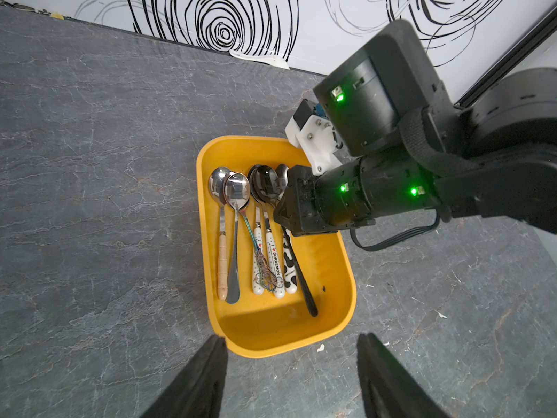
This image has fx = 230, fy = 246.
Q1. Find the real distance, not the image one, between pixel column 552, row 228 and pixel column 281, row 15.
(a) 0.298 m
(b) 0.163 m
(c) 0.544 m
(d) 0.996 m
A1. c

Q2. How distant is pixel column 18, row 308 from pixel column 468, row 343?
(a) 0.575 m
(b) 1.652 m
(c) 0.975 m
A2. a

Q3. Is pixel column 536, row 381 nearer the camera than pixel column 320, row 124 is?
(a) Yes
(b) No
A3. b

